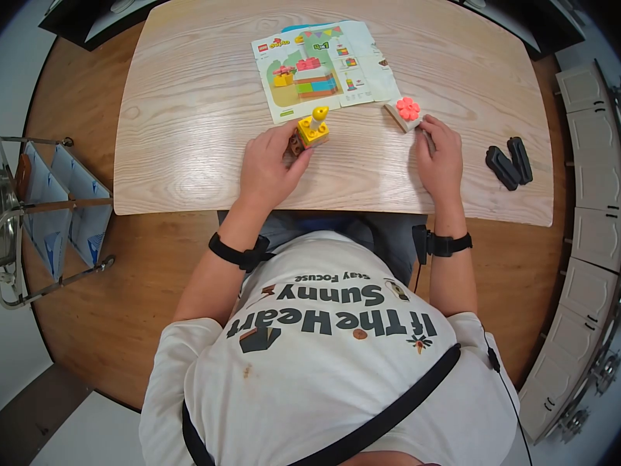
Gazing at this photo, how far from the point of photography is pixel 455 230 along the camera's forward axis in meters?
0.347

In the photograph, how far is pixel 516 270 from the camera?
113.0 cm

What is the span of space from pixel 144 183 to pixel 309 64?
0.388 m

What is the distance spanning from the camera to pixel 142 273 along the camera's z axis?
1164mm

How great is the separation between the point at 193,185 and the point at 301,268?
0.246 m

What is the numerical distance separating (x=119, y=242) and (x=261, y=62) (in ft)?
4.429

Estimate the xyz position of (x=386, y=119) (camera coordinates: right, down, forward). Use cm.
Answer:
(13.6, -20.2, 37.5)

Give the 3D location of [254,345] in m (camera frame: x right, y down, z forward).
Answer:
(-0.053, 0.107, 0.206)

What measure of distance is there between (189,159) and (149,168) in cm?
9.5

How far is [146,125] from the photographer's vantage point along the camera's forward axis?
0.366 m

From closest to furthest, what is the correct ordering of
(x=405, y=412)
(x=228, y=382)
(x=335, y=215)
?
(x=405, y=412) → (x=228, y=382) → (x=335, y=215)

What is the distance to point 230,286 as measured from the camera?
34.3 cm

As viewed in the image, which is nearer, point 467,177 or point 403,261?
point 467,177

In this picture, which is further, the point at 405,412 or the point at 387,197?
the point at 387,197

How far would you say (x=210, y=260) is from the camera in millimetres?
341

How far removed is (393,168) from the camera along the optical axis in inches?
15.32

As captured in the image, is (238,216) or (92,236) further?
(92,236)

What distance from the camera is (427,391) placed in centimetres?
16.2

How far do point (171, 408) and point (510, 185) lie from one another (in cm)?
66.1

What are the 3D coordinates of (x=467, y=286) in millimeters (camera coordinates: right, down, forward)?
(268, 87, 337)

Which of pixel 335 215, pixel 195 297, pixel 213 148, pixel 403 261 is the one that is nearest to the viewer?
pixel 195 297

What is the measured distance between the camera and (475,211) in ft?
1.301

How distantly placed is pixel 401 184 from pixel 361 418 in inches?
14.16
